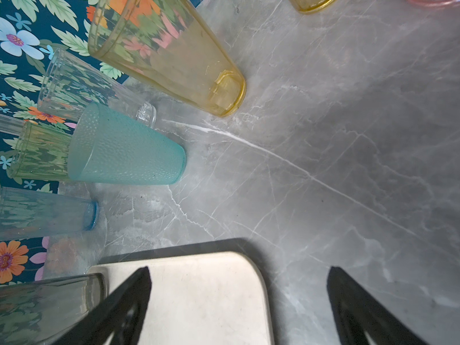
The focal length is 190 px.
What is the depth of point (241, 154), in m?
0.222
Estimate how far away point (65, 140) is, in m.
0.331
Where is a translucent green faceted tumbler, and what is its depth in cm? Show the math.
Location: (120, 152)
Opposite edges: (113, 183), (141, 124)
Size in the image = sqrt((141 - 113)**2 + (183 - 124)**2) = 65 px
Physical size ~ 7.0 cm
Distance from the camera = focal length * physical size / size in the image = 190 * 7.0 / 65 = 20.5 cm
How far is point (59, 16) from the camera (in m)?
0.377
